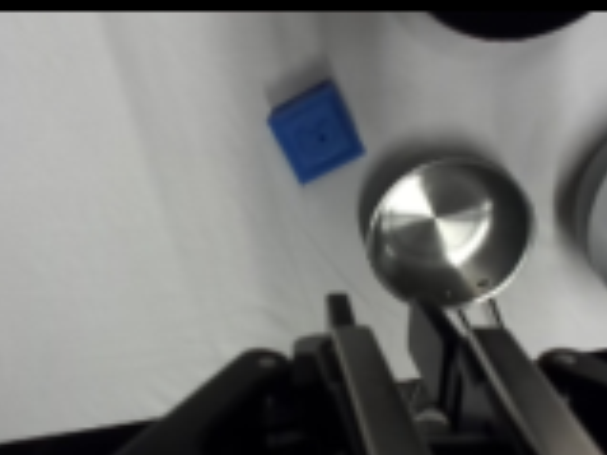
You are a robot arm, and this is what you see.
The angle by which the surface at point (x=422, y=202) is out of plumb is 88 deg.
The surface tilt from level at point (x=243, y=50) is 0 deg.
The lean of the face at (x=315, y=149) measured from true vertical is 88 deg.
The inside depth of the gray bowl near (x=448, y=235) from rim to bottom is 3.6 centimeters.
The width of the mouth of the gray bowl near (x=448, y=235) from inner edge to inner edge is 12.8 centimeters.
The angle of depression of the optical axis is 71 deg.
